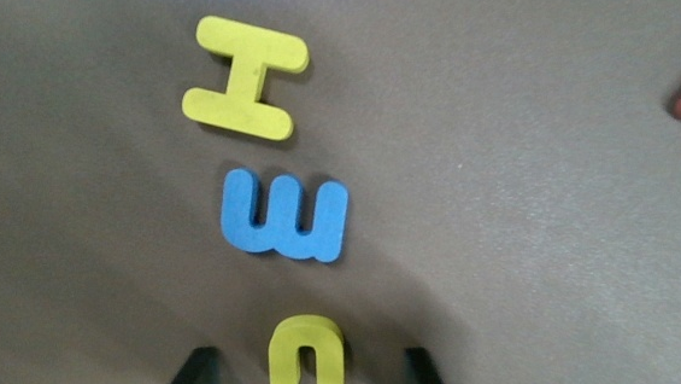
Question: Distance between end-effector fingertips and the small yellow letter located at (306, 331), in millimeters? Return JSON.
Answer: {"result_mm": 28}

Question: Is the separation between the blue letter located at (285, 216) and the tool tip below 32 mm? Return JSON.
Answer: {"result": false}

